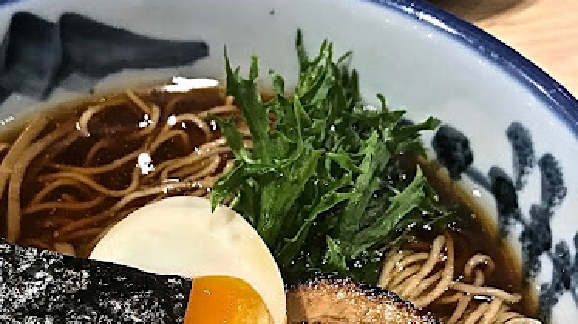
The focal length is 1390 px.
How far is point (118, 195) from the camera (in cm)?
41.8
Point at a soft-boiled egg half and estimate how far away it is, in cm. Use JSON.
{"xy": [215, 295], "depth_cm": 36.5}
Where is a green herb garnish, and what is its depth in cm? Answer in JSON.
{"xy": [323, 168], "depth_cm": 39.1}
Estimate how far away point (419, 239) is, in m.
0.40
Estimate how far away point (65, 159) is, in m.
0.42
